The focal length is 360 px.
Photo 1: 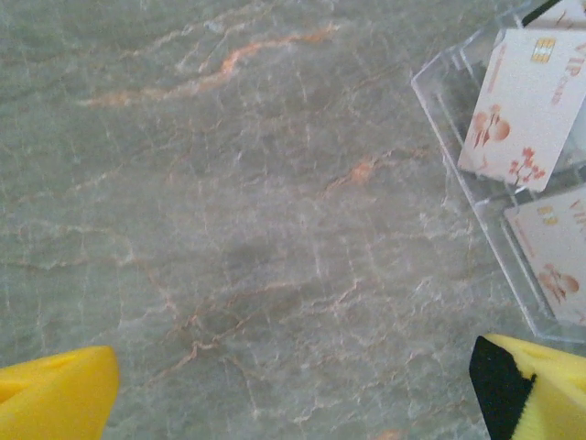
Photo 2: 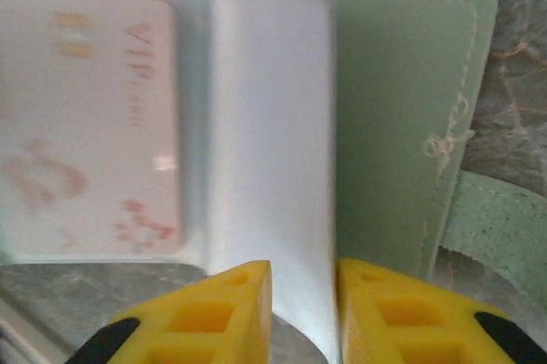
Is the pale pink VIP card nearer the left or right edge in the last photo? left
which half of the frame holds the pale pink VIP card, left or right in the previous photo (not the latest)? right
